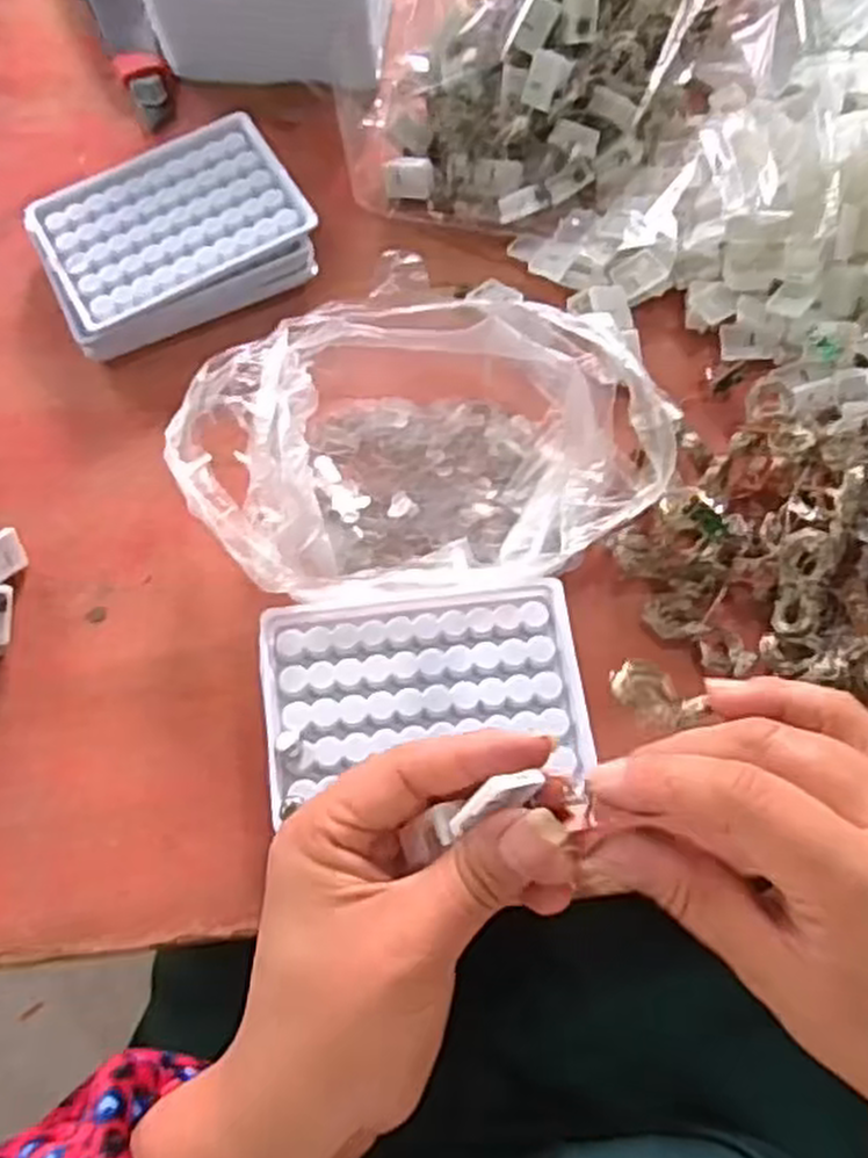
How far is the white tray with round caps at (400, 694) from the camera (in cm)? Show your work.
Edge pixels: (265, 724), (581, 677)
True size ≈ 13.7 cm
Size in pixels = √((581 − 265)² + (724 − 677)²) = 319 px
Focal length ≈ 920 px
Depth = focal length × true size / size in pixels = 920 × 13.7 / 319 = 39.5 cm
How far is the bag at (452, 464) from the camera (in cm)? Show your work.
Edge pixels: (170, 471), (679, 415)
True size ≈ 23.8 cm
Size in pixels = √((679 − 170)² + (471 − 415)²) = 512 px
Depth = focal length × true size / size in pixels = 920 × 23.8 / 512 = 42.8 cm
